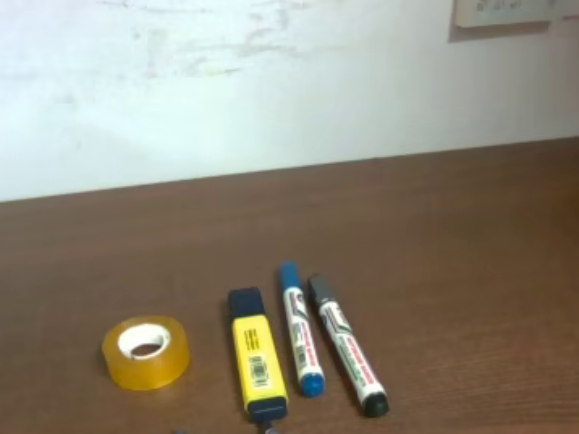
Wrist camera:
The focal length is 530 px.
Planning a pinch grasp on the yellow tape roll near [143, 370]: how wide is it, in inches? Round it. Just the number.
2

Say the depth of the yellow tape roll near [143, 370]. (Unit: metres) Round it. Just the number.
0.33

